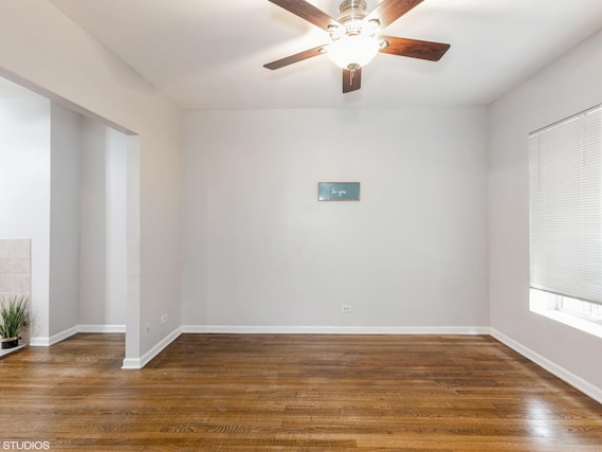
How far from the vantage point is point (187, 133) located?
4099mm

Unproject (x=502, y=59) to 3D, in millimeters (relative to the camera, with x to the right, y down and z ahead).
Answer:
(1807, -1492, 2818)

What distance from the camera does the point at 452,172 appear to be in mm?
3983

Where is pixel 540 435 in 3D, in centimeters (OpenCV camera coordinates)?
(158, 138, 206)

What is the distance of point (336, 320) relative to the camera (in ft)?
13.2

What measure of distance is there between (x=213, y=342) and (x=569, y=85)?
4362 mm

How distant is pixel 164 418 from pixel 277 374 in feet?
3.30

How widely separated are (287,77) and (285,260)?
2.13 meters

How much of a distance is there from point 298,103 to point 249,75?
0.88 m

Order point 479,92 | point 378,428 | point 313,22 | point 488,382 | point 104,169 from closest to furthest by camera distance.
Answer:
point 313,22 → point 378,428 → point 488,382 → point 479,92 → point 104,169

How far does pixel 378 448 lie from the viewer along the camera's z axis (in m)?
1.96

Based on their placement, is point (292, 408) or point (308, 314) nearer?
point (292, 408)

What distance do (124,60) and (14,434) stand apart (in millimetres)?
2977

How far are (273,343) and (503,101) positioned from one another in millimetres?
3886

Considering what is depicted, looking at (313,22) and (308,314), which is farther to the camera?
(308,314)

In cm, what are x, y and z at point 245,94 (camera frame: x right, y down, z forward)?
(-62, -149, 358)

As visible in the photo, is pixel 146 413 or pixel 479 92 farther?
pixel 479 92

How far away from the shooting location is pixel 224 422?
7.27 ft

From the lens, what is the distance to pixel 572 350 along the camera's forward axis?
2667 millimetres

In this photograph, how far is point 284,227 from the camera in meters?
4.06

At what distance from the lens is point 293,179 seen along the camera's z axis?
4.05m

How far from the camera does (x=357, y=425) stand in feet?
7.15

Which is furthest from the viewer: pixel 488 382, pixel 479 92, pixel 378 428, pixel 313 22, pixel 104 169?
pixel 104 169
